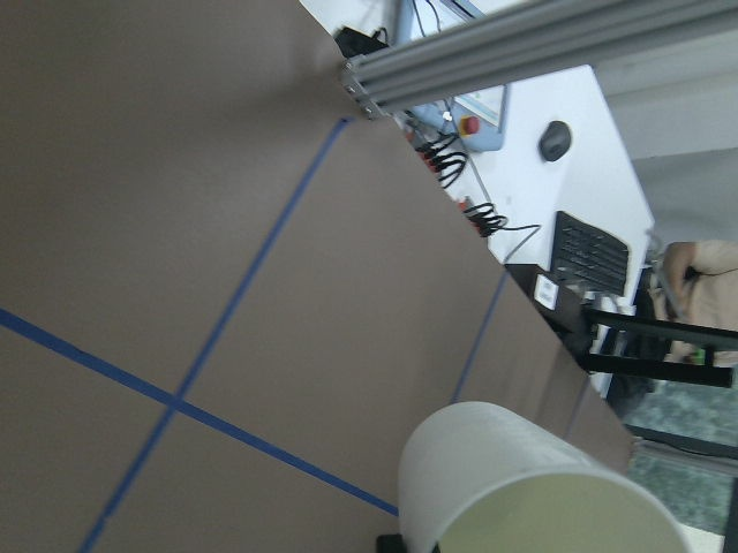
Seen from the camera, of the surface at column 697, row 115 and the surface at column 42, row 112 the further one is the surface at column 697, row 115.
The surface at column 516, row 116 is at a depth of 112.6 cm.
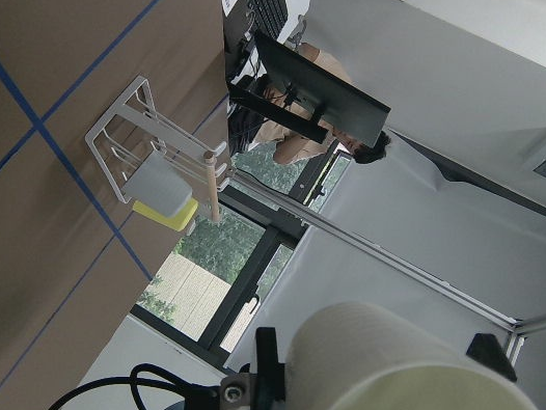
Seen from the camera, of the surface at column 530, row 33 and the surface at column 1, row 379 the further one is the surface at column 530, row 33.
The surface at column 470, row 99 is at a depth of 247.3 cm.
